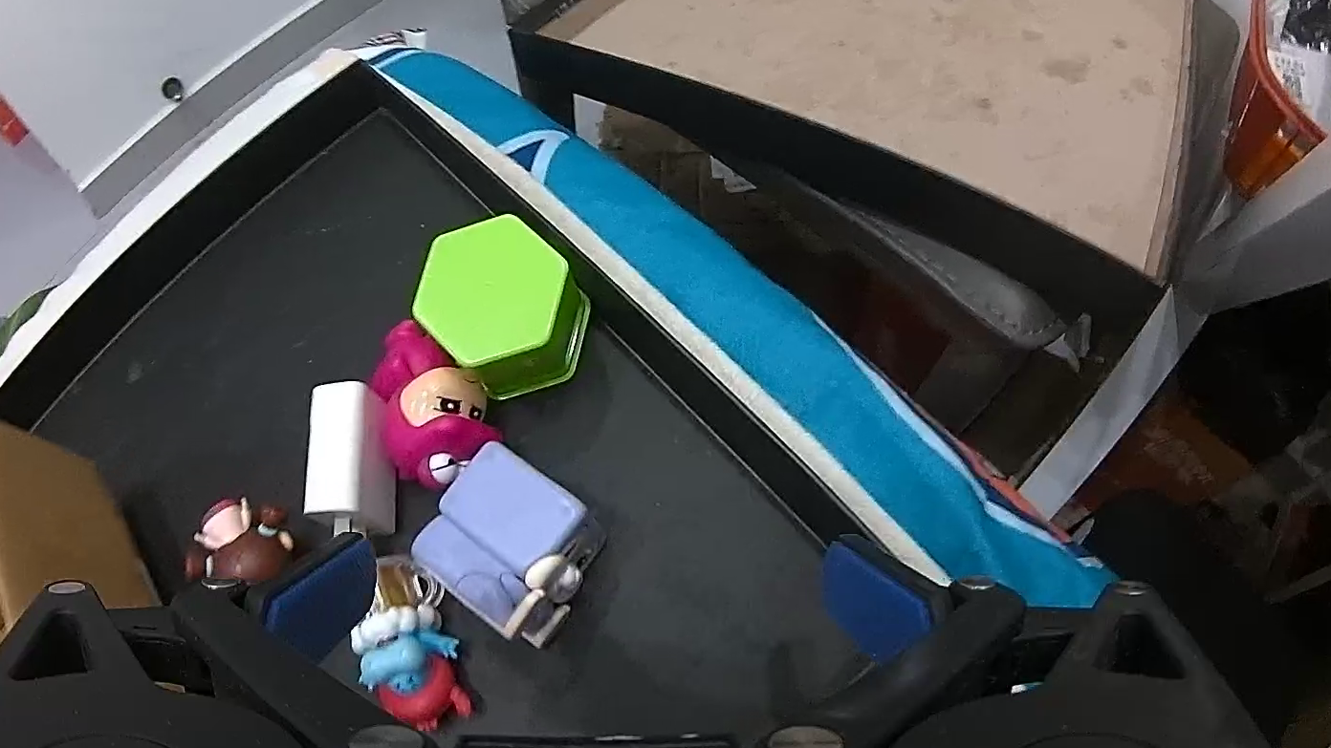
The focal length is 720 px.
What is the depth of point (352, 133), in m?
0.347
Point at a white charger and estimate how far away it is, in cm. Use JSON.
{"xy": [344, 459], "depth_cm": 22.9}
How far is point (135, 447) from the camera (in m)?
0.291
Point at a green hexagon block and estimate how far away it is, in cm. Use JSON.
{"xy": [492, 302], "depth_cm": 22.4}
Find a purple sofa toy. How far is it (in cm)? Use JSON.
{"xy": [497, 536], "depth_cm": 20.1}
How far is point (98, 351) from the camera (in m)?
0.320
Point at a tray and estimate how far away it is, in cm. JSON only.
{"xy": [674, 464], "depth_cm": 24.7}
